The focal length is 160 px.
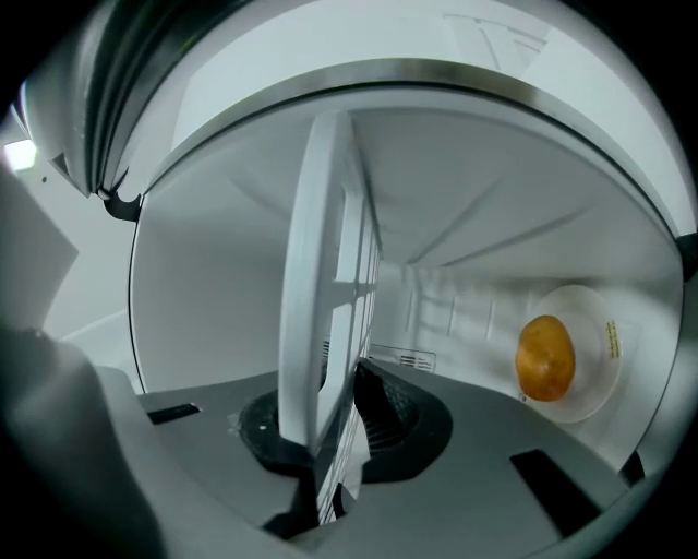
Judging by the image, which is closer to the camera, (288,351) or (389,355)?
(288,351)

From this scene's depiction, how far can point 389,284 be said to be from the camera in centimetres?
22.8

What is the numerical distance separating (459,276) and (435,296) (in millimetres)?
44

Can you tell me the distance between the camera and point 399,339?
0.223 meters

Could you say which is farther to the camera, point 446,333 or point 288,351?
point 446,333

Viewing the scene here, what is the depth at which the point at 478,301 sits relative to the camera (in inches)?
7.67

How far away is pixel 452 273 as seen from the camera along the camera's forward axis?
0.206 m

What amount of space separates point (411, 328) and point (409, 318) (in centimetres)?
1.5

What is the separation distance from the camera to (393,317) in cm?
22.6

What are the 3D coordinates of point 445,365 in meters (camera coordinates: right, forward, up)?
(0.141, 0.205, -0.128)

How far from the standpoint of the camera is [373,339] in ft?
0.757

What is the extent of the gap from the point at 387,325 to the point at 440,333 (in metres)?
0.076

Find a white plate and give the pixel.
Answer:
(601,367)

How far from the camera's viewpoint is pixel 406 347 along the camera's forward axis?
22.0cm

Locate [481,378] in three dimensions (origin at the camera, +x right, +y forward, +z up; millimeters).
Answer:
(201, 187, -153)

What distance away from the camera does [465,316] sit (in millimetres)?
200

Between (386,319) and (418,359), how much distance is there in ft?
0.255
